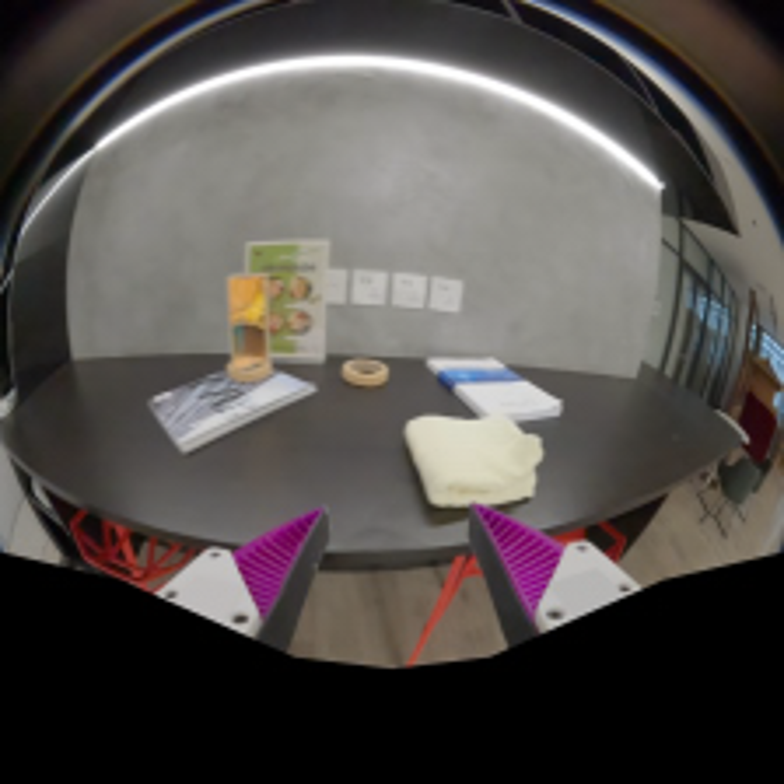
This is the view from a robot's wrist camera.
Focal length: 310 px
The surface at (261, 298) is 0.187 m above the table.
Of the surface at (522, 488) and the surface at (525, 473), the surface at (525, 473) is higher.
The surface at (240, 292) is 0.204 m above the table.
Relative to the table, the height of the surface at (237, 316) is 0.152 m.
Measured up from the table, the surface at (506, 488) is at 0.020 m.
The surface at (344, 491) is 0.000 m above the table.
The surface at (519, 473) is 0.037 m above the table.
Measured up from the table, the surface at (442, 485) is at 0.030 m.
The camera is 0.282 m above the table.
